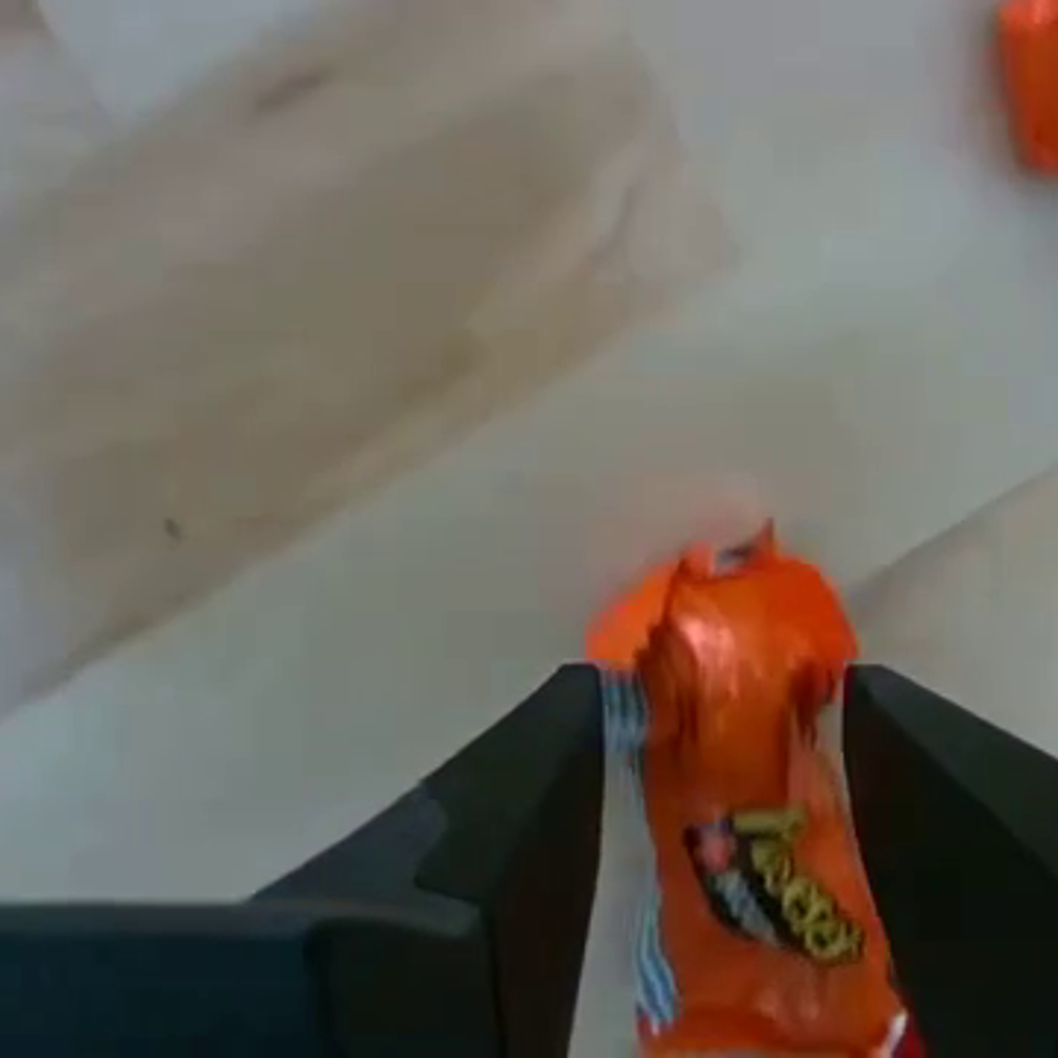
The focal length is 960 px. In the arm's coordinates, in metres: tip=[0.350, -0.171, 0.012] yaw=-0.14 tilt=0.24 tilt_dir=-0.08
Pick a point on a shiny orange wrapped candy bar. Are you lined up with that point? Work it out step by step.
Shiny orange wrapped candy bar: pixel (739, 794)
Going straight down, the gripper lands at: (728, 703)
Offset right in the picture ≈ -0.002 m
Offset up in the picture ≈ -0.005 m
Picture right, in the arm's axes = (cos(yaw), sin(yaw)) = (cos(-0.14), sin(-0.14)) = (0.990, -0.140)
Picture up, in the arm's axes = (-sin(yaw), cos(yaw)) = (0.140, 0.990)
Move = offset right × picture right + offset up × picture up = -0.002 × (0.990, -0.140) + (-0.005) × (0.140, 0.990) = (-0.003, -0.005) m
Target = tip + move = (0.350, -0.171) + (-0.003, -0.005) = (0.347, -0.176) m
Length of the move = √((-0.003)² + (-0.005)²) = 0.006 m
Lined up (within 0.02 m)? 0.006 < 0.02, so yes
